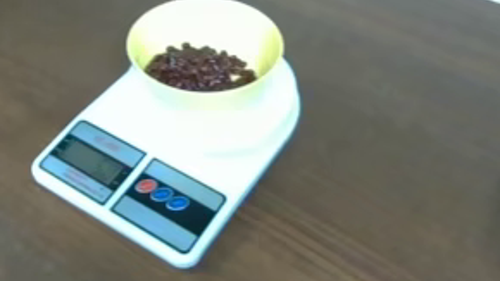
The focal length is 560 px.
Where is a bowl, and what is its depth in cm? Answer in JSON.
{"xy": [200, 21], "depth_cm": 48.2}
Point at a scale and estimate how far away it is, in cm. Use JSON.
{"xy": [159, 164], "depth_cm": 43.4}
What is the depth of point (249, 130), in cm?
43.9
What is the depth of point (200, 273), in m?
0.397
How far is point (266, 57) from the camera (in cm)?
45.3
